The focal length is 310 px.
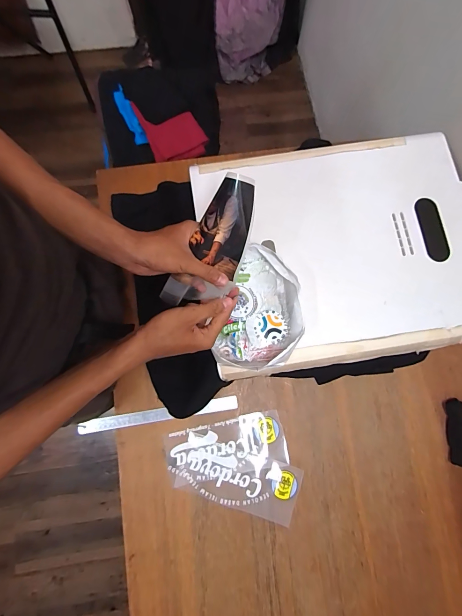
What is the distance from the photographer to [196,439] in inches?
25.89

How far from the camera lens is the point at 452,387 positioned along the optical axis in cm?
67.9

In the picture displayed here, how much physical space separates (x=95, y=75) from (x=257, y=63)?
3.004ft

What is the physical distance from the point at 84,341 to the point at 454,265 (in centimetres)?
62.3

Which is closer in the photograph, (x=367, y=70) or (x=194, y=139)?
(x=194, y=139)

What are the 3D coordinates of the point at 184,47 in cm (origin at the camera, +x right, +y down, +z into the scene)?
(-25.2, -142.8, 161.1)

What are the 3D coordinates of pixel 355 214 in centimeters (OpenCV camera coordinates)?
(23.1, -17.6, 55.8)

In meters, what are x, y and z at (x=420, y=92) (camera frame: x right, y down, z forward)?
(0.889, -1.014, 1.376)

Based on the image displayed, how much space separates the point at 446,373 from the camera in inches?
26.73

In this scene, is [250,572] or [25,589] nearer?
[250,572]

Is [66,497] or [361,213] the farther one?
[66,497]

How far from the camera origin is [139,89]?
1.006 metres

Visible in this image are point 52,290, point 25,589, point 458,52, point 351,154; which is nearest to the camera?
point 52,290

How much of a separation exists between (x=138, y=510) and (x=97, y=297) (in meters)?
0.458

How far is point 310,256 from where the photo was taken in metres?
0.560

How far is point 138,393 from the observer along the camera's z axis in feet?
2.197

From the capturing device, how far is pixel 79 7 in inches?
56.24

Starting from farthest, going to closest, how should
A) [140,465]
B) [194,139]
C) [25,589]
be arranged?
[25,589] → [194,139] → [140,465]

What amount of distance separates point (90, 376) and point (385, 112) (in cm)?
187.3

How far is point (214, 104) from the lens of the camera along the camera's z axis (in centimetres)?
101.6

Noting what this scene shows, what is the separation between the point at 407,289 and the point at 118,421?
625 mm

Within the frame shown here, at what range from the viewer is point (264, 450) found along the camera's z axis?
2.160 feet

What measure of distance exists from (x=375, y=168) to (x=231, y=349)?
43.7 centimetres
